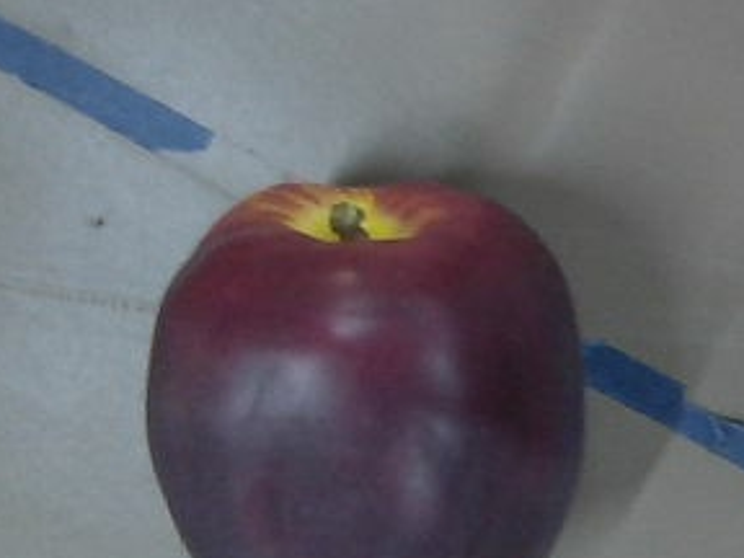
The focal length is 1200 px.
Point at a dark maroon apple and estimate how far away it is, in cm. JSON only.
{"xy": [370, 399], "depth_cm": 18.8}
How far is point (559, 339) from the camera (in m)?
0.21
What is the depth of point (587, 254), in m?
0.24
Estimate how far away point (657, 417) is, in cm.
24.8
